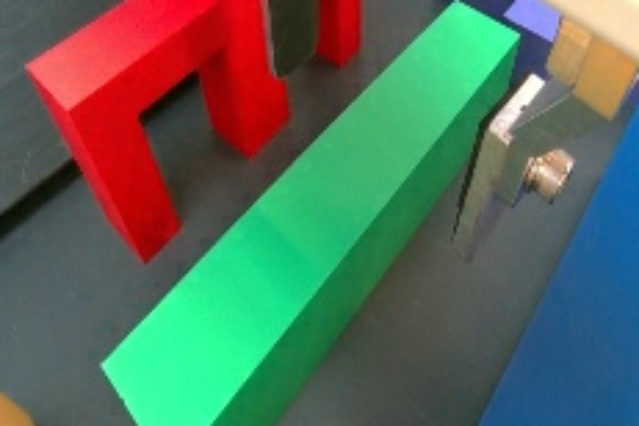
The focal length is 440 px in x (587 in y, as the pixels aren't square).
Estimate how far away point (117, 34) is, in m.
0.159
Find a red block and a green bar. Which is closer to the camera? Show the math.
Red block: pixel (206, 15), depth: about 16.7 cm
Green bar: pixel (211, 369), depth: about 12.8 cm
Depths: 12.8 < 16.7
Closer: green bar
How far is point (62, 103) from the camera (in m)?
0.141
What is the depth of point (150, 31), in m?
0.159
